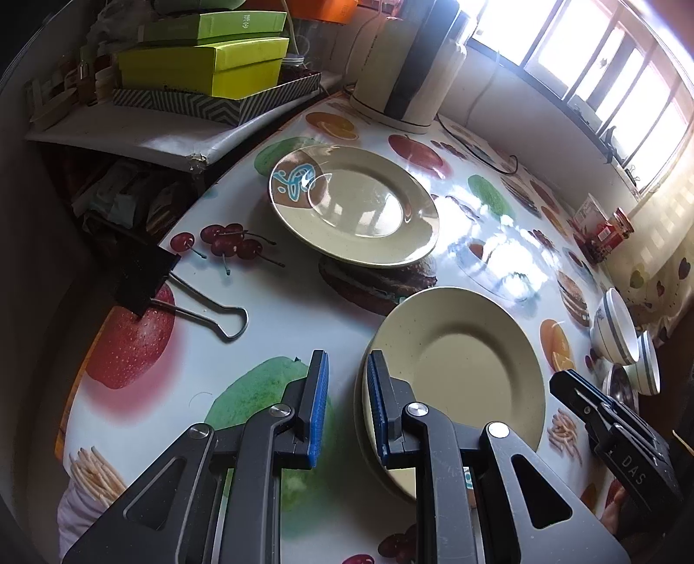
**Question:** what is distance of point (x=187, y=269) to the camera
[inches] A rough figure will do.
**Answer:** 6 inches

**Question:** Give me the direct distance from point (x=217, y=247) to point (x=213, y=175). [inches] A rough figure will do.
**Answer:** 6 inches

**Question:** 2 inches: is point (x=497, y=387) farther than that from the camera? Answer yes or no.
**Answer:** yes

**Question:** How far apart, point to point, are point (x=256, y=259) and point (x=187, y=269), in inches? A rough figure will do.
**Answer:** 2 inches

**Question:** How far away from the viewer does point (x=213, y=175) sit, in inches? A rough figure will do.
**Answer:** 10 inches

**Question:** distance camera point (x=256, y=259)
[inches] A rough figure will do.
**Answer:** 7 inches

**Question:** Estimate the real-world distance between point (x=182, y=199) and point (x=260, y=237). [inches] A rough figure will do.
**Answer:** 16 inches

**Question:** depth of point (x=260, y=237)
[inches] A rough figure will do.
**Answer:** 7 inches

